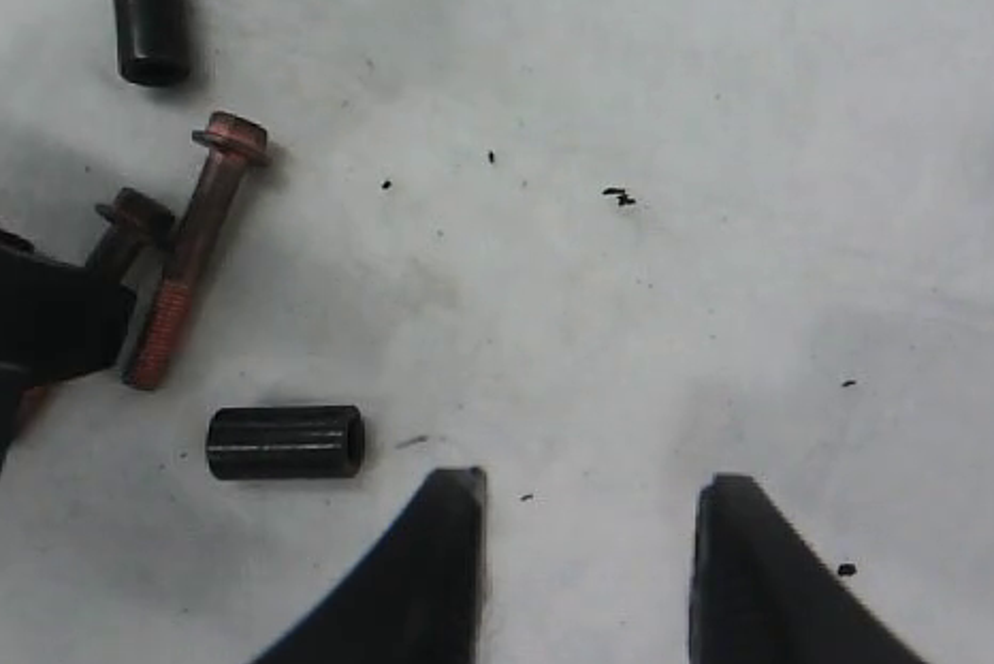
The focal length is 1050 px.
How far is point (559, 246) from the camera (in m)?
0.274
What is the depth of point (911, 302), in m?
0.263
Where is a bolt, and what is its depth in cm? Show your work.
Position in the image: (235, 141)
Opposite edges: (137, 341), (245, 121)
Size in pixels = √((245 − 137)² + (341 − 121)²) = 245 px
Real size ≈ 6.3 cm
Distance from the camera = focal length × real size / size in pixels = 1050 × 6.3 / 245 = 27.0 cm
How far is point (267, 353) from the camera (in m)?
0.276
